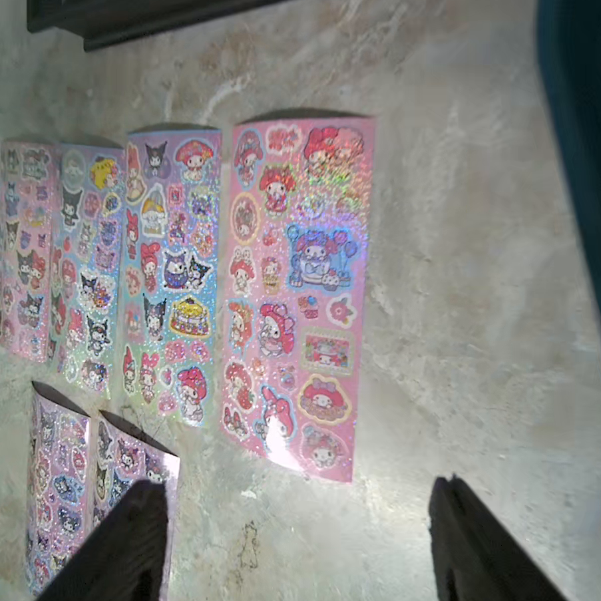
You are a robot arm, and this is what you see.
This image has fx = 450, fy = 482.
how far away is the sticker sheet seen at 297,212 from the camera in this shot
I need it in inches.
9.2in.

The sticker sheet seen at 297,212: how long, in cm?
17.5cm.

